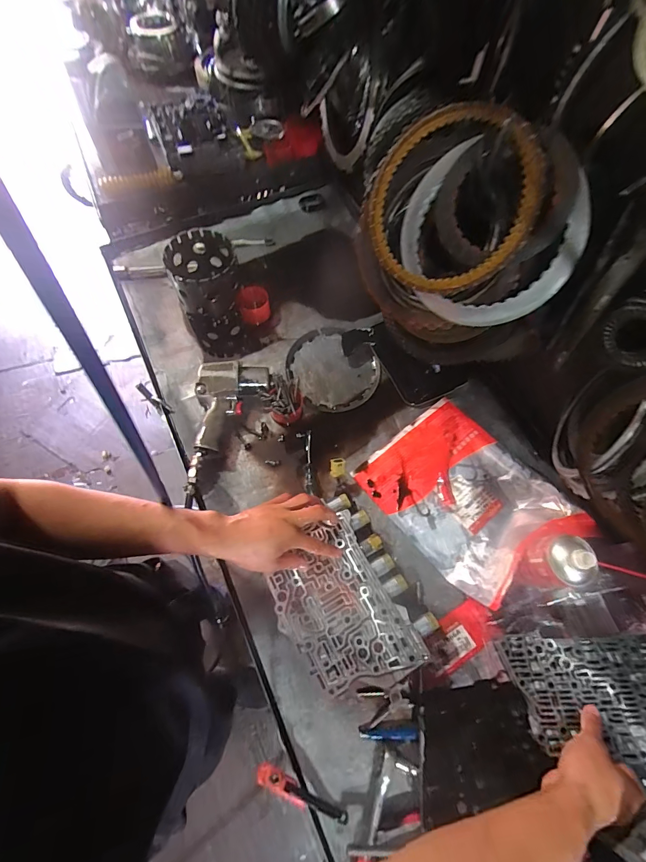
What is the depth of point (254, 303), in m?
0.787
